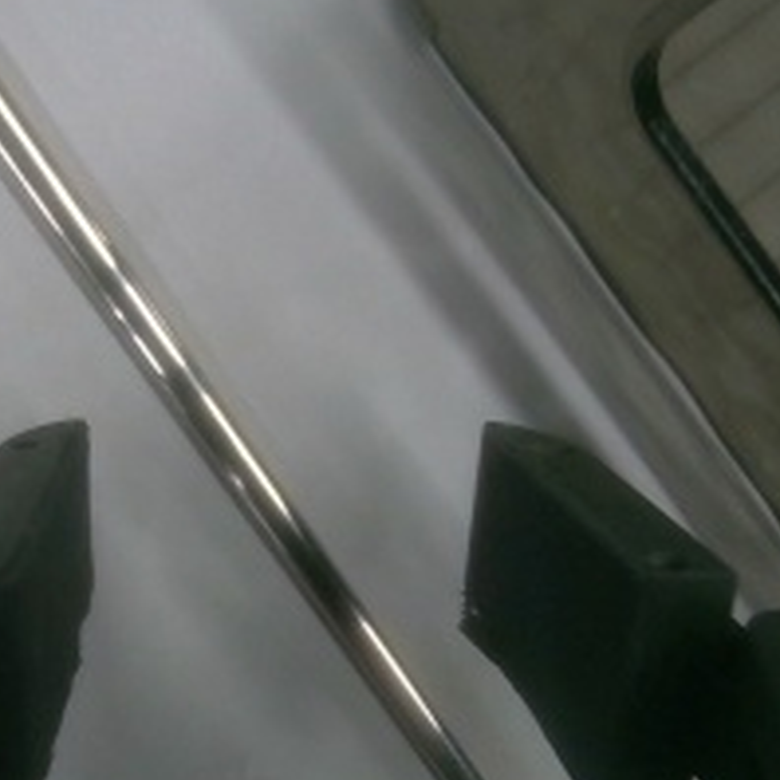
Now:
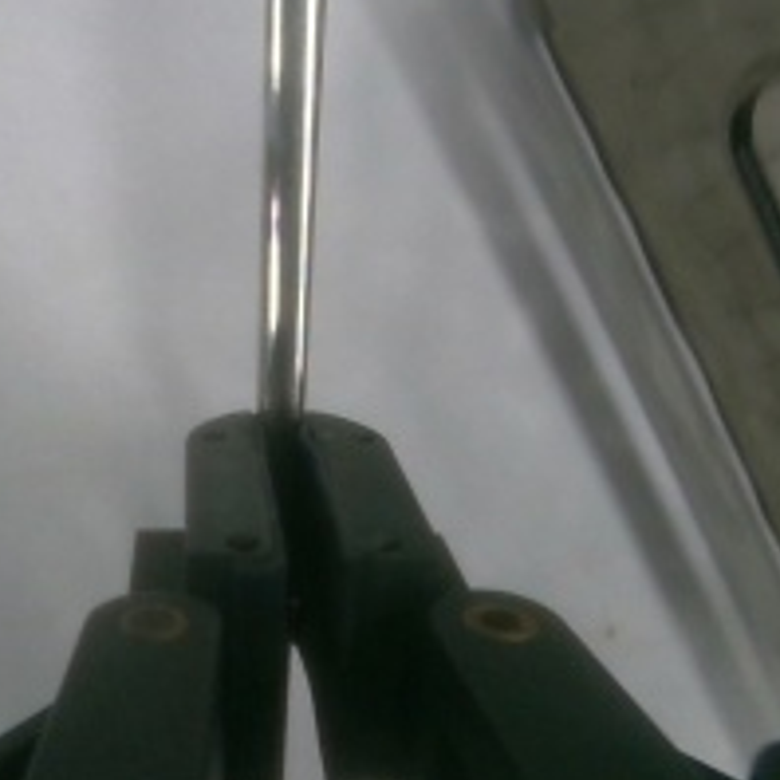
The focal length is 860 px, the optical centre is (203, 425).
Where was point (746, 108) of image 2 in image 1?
[648, 68]
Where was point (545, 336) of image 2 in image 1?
[495, 370]
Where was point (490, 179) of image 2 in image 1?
[401, 205]
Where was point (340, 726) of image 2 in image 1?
on the gripper
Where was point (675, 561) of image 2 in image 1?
hidden
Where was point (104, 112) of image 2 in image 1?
out of view
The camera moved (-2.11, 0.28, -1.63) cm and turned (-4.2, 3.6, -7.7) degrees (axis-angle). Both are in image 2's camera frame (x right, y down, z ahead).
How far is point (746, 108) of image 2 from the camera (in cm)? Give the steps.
Same point in image 1: (648, 68)
Lens distortion: small
Corrected for the turn = (648, 68) rotated by (4.2, -3.6, 7.7) degrees = (641, 65)
Parallax in x = 641 - 746 = -105 px
Pixels from centre = 641 - 203 = 438 px
Depth = (focal length * move right - pixels from centre * move ahead) / parallax = (860 * (-2.11) - 438 * (-1.63)) / (-105) = (-1814.6 - (-713.94)) / (-105) = -1100.66 / (-105) = 10.5 cm
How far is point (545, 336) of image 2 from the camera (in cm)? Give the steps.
Same point in image 1: (495, 370)
Lens distortion: small
Corrected for the turn = (495, 370) rotated by (4.2, -3.6, 7.7) degrees = (446, 344)
Parallax in x = 446 - 545 = -99 px
Pixels from centre = 446 - 203 = 243 px
Depth = (focal length * move right - pixels from centre * move ahead) / parallax = (860 * (-2.11) - 243 * (-1.63)) / (-99) = (-1814.6 - (-396.09)) / (-99) = -1418.51 / (-99) = 14.3 cm
